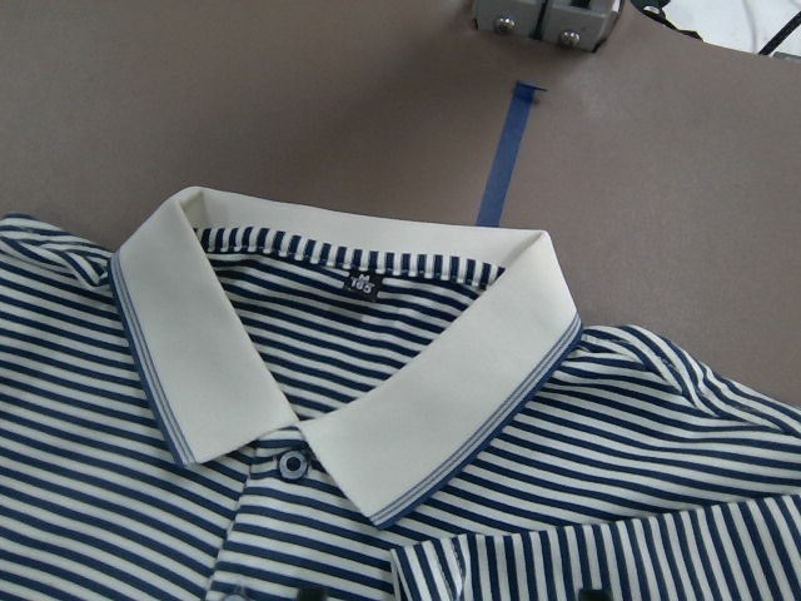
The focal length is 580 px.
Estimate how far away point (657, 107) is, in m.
0.284
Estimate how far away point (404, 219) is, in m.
0.260
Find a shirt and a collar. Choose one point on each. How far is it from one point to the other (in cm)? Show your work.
Shirt: pixel (270, 400), depth: about 22.0 cm
Collar: pixel (391, 447), depth: about 21.4 cm
Gap across the image: about 4.9 cm
Depth gap = 22.0 - 21.4 = 0.6 cm
Straight-line distance = sqrt(gap across the image^2 + depth gap^2) = sqrt(4.9^2 + 0.6^2) = 4.9 cm
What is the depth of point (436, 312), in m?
0.239
